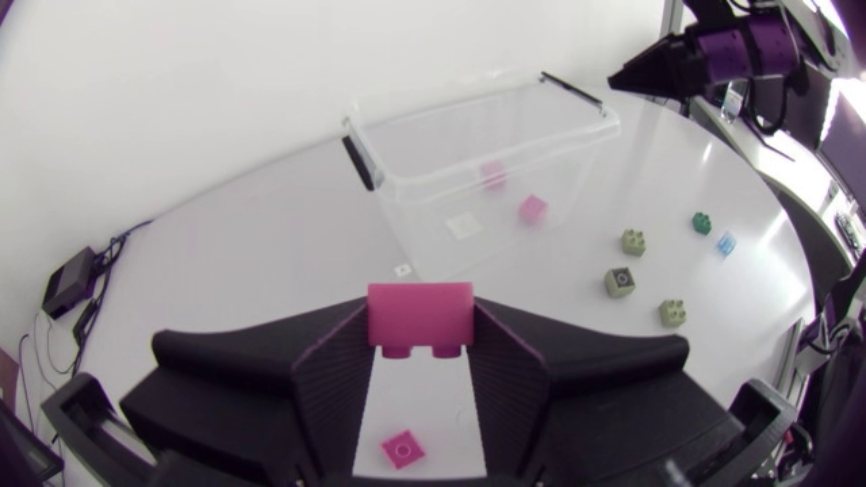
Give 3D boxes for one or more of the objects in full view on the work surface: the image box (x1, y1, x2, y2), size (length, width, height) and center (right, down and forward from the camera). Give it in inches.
olive green toy brick: [605, 268, 636, 298], [1.4, 1.3, 0.9], [9.2, 2.2, 13.2] in

